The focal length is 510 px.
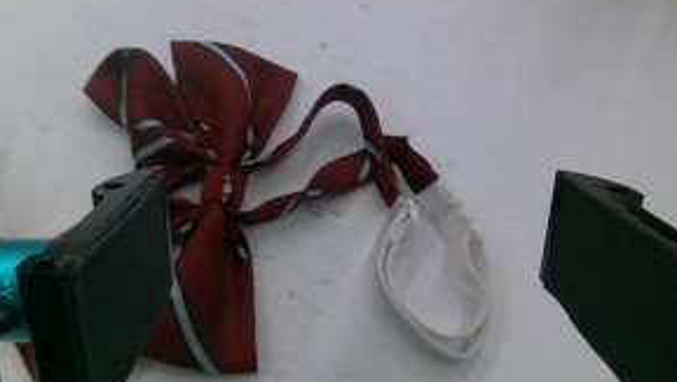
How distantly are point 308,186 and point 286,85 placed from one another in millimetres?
54

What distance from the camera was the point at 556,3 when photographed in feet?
0.836

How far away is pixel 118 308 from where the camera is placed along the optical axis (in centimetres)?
7.5

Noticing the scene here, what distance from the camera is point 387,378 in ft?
0.585

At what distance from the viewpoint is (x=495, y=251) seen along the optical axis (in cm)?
19.9

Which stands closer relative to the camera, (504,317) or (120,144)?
(504,317)

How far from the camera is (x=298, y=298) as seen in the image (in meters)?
0.189

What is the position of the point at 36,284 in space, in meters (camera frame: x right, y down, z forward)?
(-0.039, 0.012, 0.063)

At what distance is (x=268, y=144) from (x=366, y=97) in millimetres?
46

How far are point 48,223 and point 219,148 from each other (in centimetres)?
7.7

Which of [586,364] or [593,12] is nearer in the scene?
[586,364]

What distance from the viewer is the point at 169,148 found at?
19.4 centimetres

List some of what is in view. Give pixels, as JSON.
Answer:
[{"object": "striped red bow tie", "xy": [202, 183]}]

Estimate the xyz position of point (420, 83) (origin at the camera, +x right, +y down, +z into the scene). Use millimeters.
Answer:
(37, -49, 233)

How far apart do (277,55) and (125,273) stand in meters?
0.179

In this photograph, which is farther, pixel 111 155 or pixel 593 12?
pixel 593 12

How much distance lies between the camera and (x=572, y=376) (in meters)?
0.180

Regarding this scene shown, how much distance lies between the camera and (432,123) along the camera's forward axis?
0.224 metres
